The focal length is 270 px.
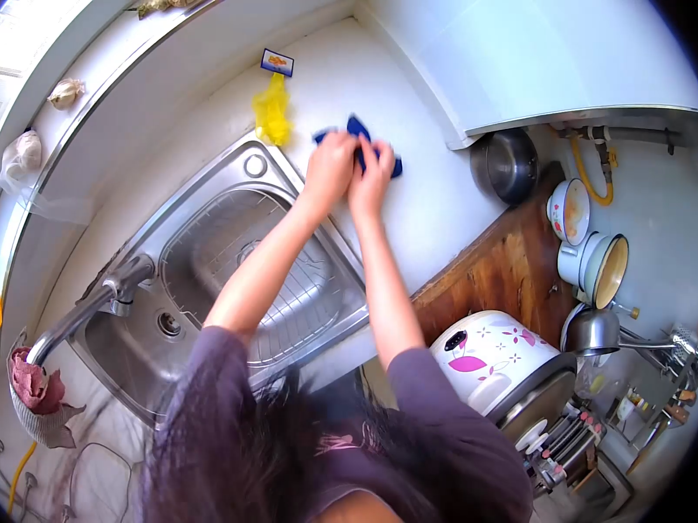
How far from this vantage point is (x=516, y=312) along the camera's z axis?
51.8 cm

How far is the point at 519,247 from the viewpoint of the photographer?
0.47m

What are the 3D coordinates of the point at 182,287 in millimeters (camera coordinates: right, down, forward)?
(-329, 54, 457)

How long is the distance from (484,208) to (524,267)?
0.528ft

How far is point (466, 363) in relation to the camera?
1.183 ft

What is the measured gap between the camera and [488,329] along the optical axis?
0.39 m

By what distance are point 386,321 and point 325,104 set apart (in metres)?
0.34

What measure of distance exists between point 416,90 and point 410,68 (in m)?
0.04

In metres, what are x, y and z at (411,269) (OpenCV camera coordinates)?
(0.116, 0.015, 0.492)

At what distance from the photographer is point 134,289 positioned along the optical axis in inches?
13.94

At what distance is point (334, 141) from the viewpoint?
0.35 meters

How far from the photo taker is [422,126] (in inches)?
16.29

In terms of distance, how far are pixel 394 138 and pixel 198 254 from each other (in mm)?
461

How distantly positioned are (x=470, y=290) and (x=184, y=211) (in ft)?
1.75

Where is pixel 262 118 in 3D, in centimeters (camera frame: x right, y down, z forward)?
(-12.6, -21.5, 34.4)

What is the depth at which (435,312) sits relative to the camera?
0.46m

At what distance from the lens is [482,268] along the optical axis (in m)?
0.46
